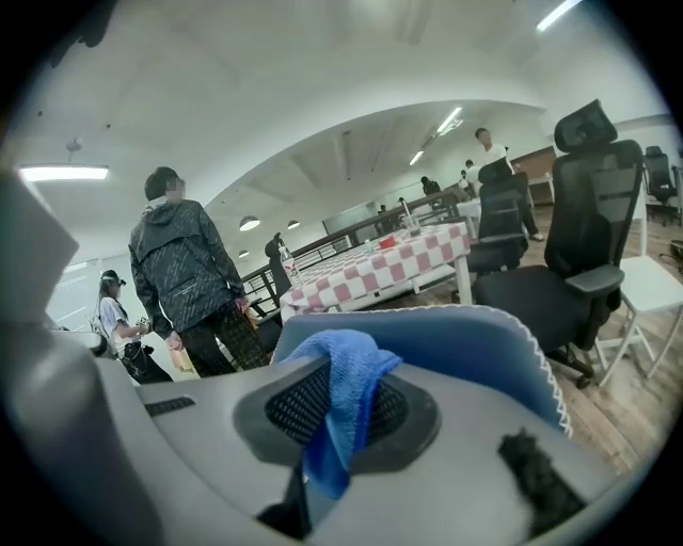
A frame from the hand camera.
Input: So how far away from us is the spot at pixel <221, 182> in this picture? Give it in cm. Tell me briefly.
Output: The spot at pixel <221, 182> sits about 166.7 cm away.
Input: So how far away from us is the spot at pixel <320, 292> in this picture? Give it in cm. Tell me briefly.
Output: The spot at pixel <320, 292> sits about 75.9 cm away.
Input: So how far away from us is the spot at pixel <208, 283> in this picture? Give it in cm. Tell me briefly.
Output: The spot at pixel <208, 283> sits about 64.1 cm away.
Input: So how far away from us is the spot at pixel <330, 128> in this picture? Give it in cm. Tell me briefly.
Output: The spot at pixel <330, 128> sits about 146.7 cm away.
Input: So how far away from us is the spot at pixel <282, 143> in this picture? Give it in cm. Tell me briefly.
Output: The spot at pixel <282, 143> sits about 152.8 cm away.
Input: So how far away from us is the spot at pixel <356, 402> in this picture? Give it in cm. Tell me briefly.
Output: The spot at pixel <356, 402> sits about 8.0 cm away.
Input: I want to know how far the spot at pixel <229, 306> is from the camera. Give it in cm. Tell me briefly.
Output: 72.8 cm, roughly.
